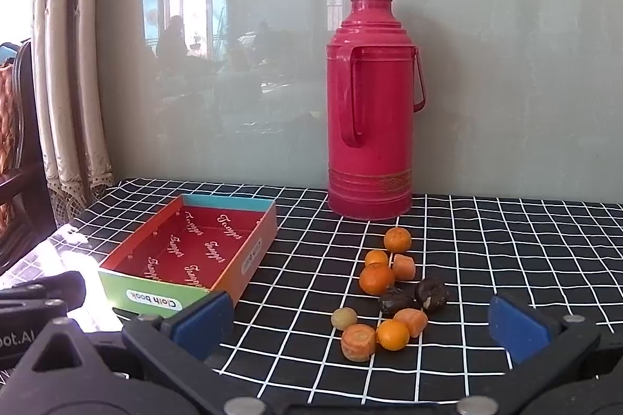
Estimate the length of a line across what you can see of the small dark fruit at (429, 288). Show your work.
Real span ~ 4.0 cm
Opposite edges: (424, 278), (439, 309)
Span in pixels = sqrt((439 - 424)**2 + (309 - 278)**2) = 34 px
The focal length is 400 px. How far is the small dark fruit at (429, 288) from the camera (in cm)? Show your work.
Distance from the camera = focal length * real span / span in pixels = 400 * 4.0 / 34 = 47.1 cm
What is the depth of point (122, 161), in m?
0.854
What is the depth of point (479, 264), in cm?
53.0
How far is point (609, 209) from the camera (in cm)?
69.5
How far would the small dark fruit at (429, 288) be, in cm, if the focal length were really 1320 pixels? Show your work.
Distance from the camera = focal length * real span / span in pixels = 1320 * 4.0 / 34 = 155.3 cm
